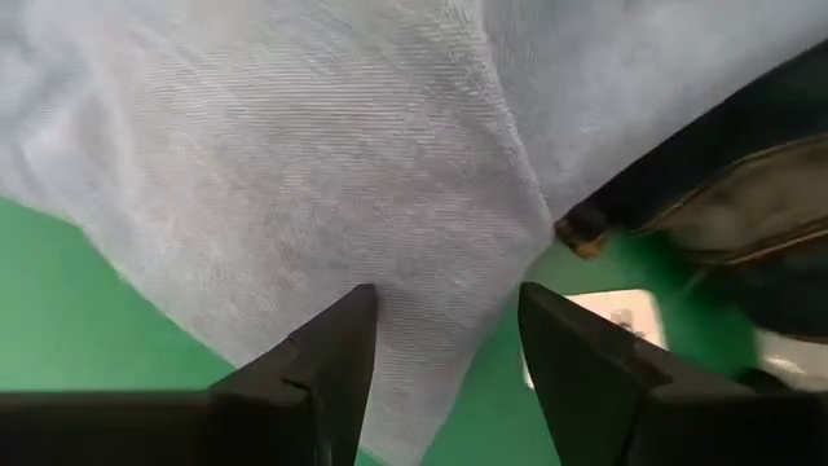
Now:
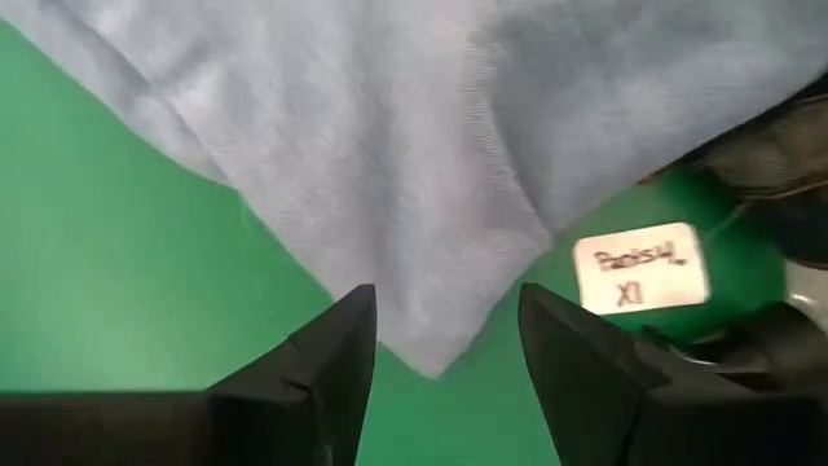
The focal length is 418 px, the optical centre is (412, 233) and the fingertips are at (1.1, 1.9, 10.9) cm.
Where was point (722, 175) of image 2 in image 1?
[679, 238]
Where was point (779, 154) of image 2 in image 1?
[735, 216]
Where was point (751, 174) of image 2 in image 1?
[708, 236]
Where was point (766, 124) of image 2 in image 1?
[717, 182]
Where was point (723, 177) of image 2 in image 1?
[681, 240]
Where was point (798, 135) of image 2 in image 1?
[753, 195]
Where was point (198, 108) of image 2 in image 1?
[47, 147]
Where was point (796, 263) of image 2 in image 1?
[766, 331]
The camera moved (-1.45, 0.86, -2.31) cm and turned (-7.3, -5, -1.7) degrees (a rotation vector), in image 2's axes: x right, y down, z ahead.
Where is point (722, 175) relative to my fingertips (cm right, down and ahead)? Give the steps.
Match in image 1: (679, 238)
Lens distortion: small
Corrected for the turn = (679, 238) rotated by (7.3, 5, 1.7) degrees = (736, 192)
Parallax in y = 192 - 175 = 17 px
Pixels from centre = 192 - 233 = -41 px
Depth = (focal length · move down - pixels from centre · move ahead) / parallax = (418 · 0.86 - (-41) · (-2.31)) / 17 = (359.48 - 94.71) / 17 = 264.77 / 17 = 15.6 cm
Right of the camera = (x - centre x) · depth / focal length = (722 - 412) · 15.6 / 418 = 11.6 cm
Down from the camera = (y - centre y) · depth / focal length = (175 - 233) · 15.6 / 418 = -2.2 cm
From the fingertips = (right, down, depth) - fingertips = (11.6, -2.2, 15.6) - (1.1, 1.9, 10.9) = (10.5, -4.1, 4.7) cm
Would closing now pinch that exact spot? no
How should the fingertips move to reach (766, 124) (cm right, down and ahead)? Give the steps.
Match in image 1: (717, 182)
Lens distortion: small, but there's too little parallax to triangulate reliably
Depth ≈ 12.7 cm
Right of the camera = (x - centre x) · depth / focal length = (766 - 412) · 12.7 / 418 = 10.8 cm
Down from the camera = (y - centre y) · depth / focal length = (124 - 233) · 12.7 / 418 = -3.3 cm
From the fingertips = (right, down, depth) - fingertips = (10.8, -3.3, 12.7) - (1.1, 1.9, 10.9) = (9.7, -5.2, 1.8) cm
Would closing now pinch that exact spot? no
